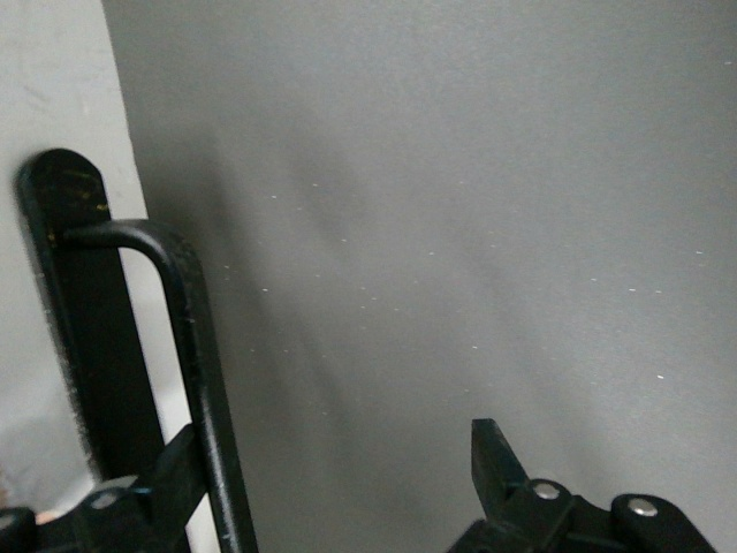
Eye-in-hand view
Seen from the camera, the black bar handle @ column 196, row 347 lies at a depth of 5 inches.
Seen from the wrist camera, the black bar handle @ column 196, row 347 sits off the gripper axis vertically, at 2 inches up.
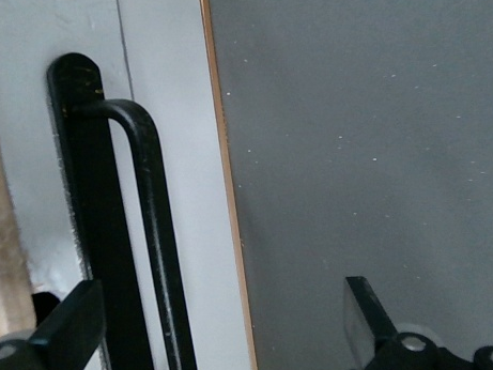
Seen from the camera, the black bar handle @ column 150, row 230 lies at a depth of 7 inches.
Seen from the wrist camera, the black bar handle @ column 150, row 230 sits off the gripper axis vertically, at 1 inch up.
